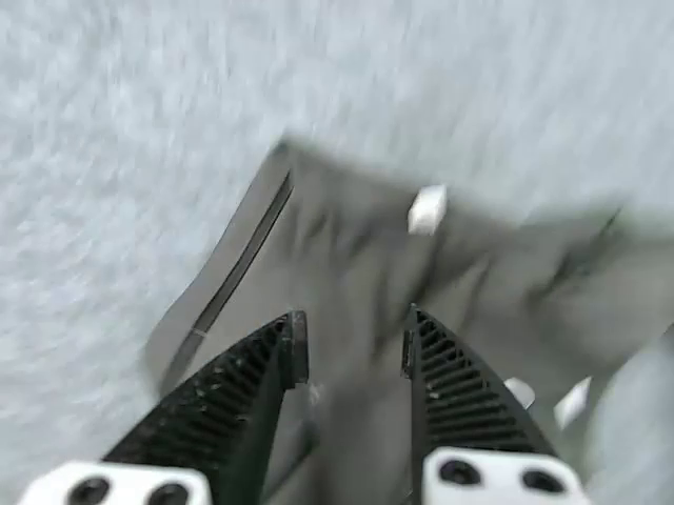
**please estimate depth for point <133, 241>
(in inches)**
8.2 in

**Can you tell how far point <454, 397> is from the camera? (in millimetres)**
96 mm

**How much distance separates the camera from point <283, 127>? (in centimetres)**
24.1 cm

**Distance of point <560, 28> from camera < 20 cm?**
nope

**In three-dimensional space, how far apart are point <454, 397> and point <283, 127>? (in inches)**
7.0 in

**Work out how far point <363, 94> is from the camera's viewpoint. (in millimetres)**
259 mm

